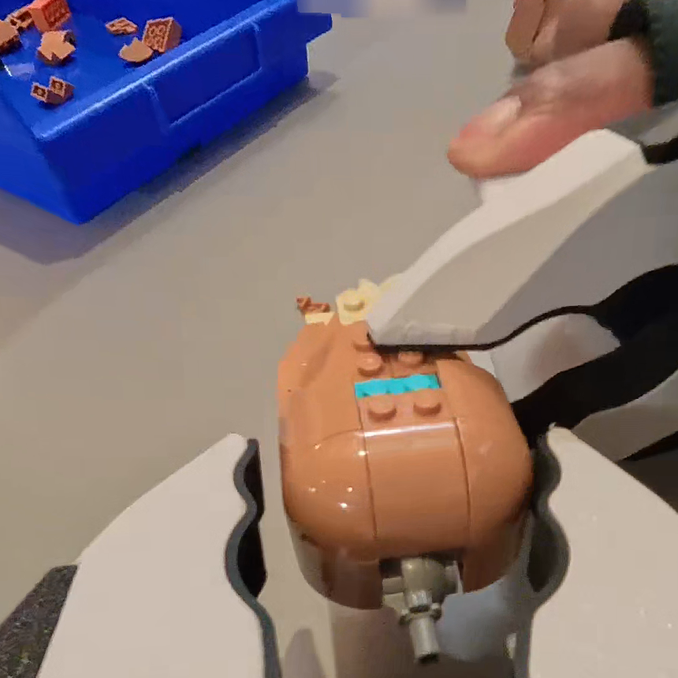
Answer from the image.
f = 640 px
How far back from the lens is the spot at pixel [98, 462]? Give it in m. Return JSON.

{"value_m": 0.24}

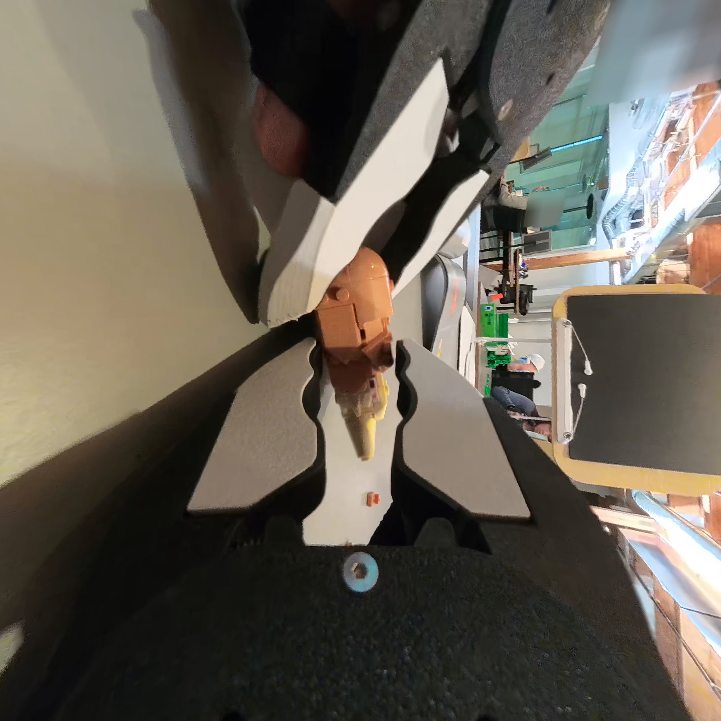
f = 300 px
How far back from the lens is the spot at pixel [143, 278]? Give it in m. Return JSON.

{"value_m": 0.09}

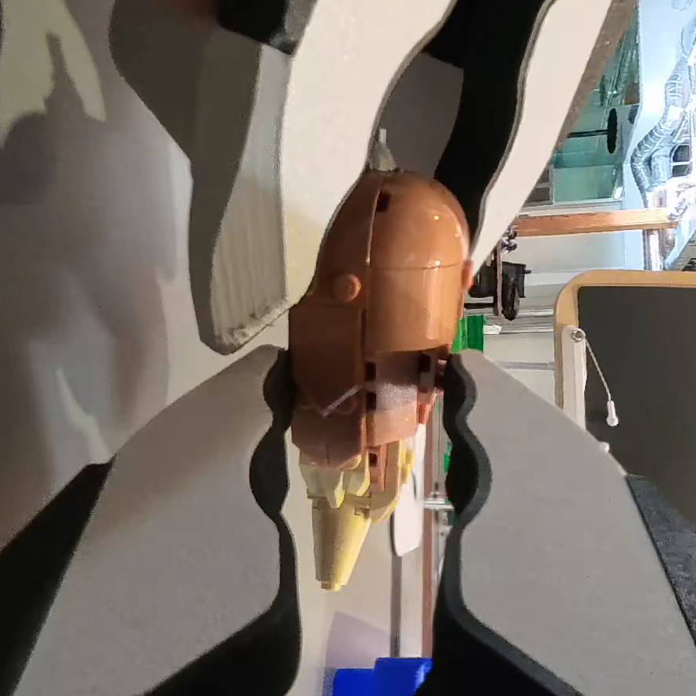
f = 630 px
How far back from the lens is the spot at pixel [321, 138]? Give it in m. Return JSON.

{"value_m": 0.10}

